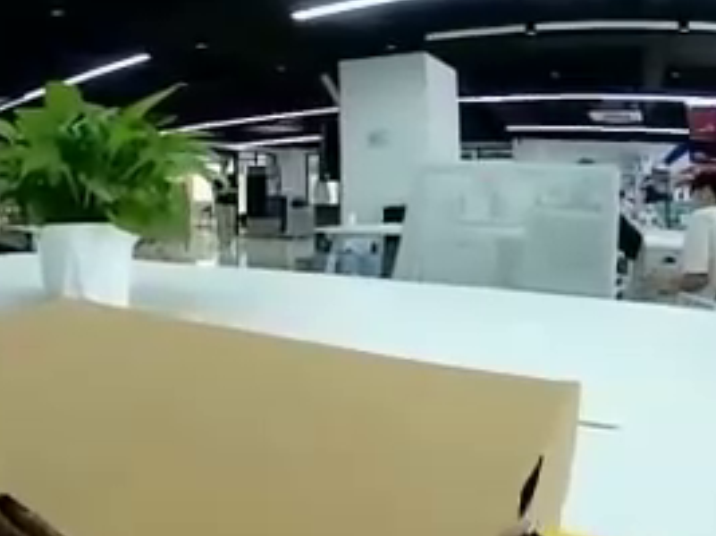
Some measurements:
The z-distance from the camera to the spot at x=438, y=105 is 547 centimetres.
The camera's distance to the spot at x=210, y=272 comes out to 120 centimetres.
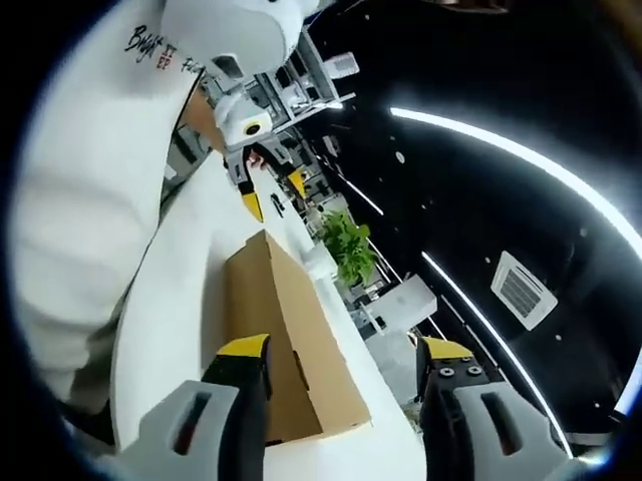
The z-distance from the camera to the spot at x=497, y=141 is 128 centimetres.
The camera's distance to the spot at x=435, y=139 comes out to 230 centimetres.
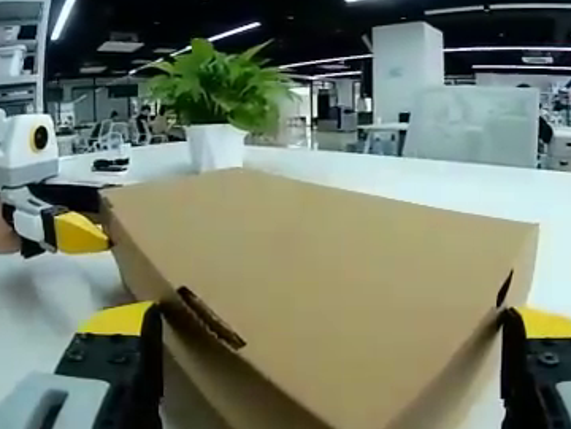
The z-distance from the camera to the spot at x=405, y=177 is 73 centimetres.
The camera's distance to the spot at x=490, y=294 comes out to 9 centimetres.
